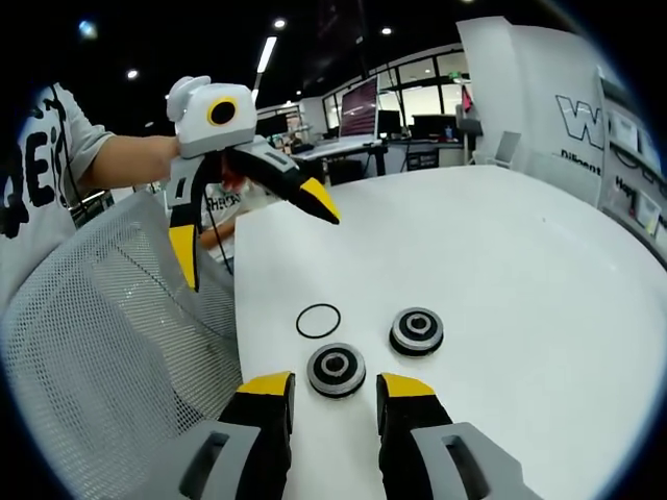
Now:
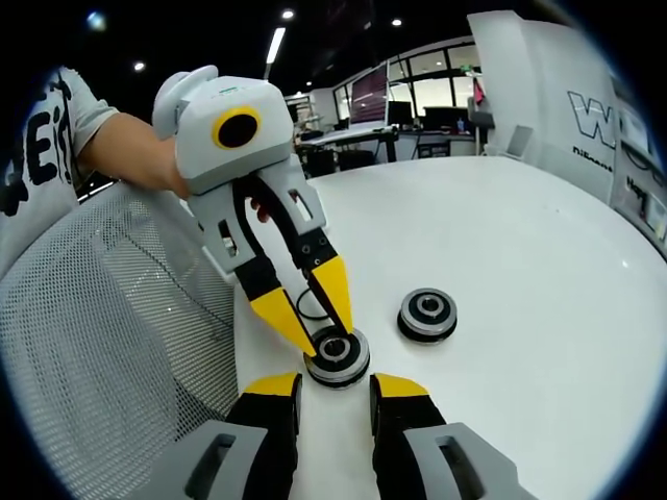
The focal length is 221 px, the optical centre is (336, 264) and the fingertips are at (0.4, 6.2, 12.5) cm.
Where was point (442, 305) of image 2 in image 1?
[429, 323]
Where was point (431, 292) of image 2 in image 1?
[420, 311]
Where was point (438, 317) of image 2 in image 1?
[426, 334]
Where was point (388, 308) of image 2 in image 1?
[380, 326]
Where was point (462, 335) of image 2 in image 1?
[448, 349]
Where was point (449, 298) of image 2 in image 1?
[436, 316]
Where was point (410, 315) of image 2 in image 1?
[400, 332]
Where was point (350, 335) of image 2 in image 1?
[348, 353]
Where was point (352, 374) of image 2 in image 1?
[350, 386]
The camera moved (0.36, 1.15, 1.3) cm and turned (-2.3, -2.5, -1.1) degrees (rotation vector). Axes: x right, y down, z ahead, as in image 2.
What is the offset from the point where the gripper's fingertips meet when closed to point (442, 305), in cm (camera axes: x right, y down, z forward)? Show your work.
In image 1: (429, 323)
Lens distortion: too large to triangulate
Depth ≈ 14.1 cm
Right of the camera ≈ 7.5 cm
Down from the camera ≈ 2.9 cm
From the fingertips = (right, down, depth) − fingertips = (7.5, 2.9, 14.1) − (0.4, 6.2, 12.5) = (7.1, -3.3, 1.6) cm
If I closed now, would that point be between the fingertips? no
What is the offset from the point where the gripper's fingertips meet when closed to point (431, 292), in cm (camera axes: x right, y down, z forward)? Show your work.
In image 1: (420, 311)
Lens distortion: too large to triangulate
Depth ≈ 15.6 cm
Right of the camera ≈ 7.3 cm
Down from the camera ≈ 2.1 cm
From the fingertips = (right, down, depth) − fingertips = (7.3, 2.1, 15.6) − (0.4, 6.2, 12.5) = (6.9, -4.1, 3.1) cm
If I closed now, would that point be between the fingertips? no
